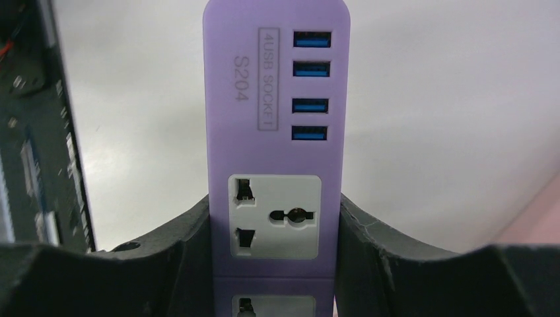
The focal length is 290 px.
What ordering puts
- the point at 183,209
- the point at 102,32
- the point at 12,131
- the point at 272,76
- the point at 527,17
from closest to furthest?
the point at 272,76 < the point at 527,17 < the point at 183,209 < the point at 102,32 < the point at 12,131

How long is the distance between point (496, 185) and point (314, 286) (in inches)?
8.77

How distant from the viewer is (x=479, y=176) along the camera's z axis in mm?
247

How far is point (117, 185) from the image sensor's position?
0.340 m

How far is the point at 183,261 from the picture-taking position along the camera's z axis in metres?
0.078

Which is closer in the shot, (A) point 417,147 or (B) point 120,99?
(A) point 417,147

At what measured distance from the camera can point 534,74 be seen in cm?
23.6

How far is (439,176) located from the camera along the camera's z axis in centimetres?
25.4

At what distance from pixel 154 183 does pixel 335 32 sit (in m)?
0.294

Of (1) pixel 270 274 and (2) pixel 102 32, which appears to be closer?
(1) pixel 270 274

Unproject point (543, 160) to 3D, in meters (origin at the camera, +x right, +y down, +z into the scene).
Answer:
(0.220, 0.001, 0.235)

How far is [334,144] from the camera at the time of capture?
98mm

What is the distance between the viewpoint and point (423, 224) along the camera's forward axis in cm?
25.8

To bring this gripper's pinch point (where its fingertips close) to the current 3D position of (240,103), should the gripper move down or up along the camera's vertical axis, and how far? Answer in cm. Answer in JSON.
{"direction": "up", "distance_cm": 3.5}

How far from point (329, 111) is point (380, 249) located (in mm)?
47

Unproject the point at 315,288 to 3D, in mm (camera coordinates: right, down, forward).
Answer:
(14, 48, 106)

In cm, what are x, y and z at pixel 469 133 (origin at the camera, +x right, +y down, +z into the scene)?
(16.7, -2.3, 24.8)

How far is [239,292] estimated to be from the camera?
10.7 cm

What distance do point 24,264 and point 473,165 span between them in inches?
11.54

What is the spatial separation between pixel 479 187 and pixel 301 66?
233 millimetres

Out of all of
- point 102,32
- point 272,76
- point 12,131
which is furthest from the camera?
point 12,131

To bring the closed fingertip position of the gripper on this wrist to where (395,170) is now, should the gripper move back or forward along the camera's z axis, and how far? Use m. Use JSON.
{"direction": "forward", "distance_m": 0.114}

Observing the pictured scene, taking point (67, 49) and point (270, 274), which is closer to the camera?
point (270, 274)

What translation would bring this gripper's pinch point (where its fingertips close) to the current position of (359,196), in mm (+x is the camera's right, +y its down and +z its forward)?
(79, 18, 122)

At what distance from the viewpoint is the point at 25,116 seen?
1.213ft

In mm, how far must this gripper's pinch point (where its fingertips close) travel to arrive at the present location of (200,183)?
184

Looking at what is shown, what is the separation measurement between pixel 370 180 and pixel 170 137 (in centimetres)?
21.9
